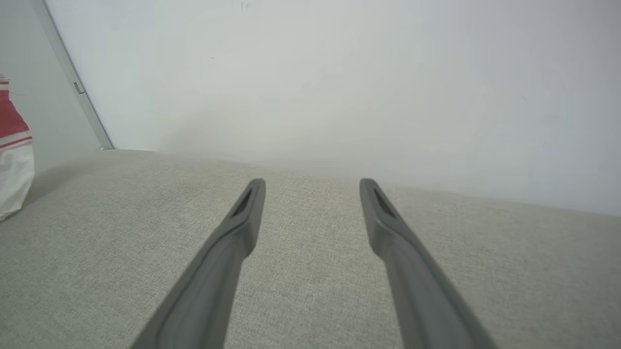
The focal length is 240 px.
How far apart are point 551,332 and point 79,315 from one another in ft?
1.182

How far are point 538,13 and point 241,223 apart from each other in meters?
0.498

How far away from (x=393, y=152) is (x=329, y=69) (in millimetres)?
211

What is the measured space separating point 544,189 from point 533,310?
14.89 inches

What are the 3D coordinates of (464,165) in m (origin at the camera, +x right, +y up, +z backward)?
(0.300, 0.013, -0.454)

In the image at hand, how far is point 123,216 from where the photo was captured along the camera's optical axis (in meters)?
0.286

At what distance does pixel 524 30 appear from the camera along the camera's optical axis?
33.7 cm

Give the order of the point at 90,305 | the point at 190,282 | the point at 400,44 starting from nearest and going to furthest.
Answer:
the point at 190,282, the point at 90,305, the point at 400,44

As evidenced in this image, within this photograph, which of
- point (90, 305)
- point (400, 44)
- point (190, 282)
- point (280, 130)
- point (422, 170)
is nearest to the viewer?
point (190, 282)

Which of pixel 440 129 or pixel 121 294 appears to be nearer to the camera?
pixel 121 294

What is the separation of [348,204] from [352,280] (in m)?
0.111

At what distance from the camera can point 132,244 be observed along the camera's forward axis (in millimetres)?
246

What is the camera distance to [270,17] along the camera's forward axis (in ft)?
1.465

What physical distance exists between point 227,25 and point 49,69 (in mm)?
618

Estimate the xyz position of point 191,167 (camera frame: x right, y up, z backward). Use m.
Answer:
(-0.207, 0.008, -0.410)

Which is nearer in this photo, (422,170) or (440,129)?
(440,129)

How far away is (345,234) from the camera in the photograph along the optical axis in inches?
9.76

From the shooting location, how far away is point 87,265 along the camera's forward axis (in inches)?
8.74

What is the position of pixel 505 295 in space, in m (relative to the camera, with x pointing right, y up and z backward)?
(0.157, -0.099, -0.182)

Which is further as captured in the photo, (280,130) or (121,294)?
(280,130)

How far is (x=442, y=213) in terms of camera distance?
27.7 centimetres

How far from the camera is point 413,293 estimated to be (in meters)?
0.065

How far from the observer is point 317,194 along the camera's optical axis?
320 millimetres
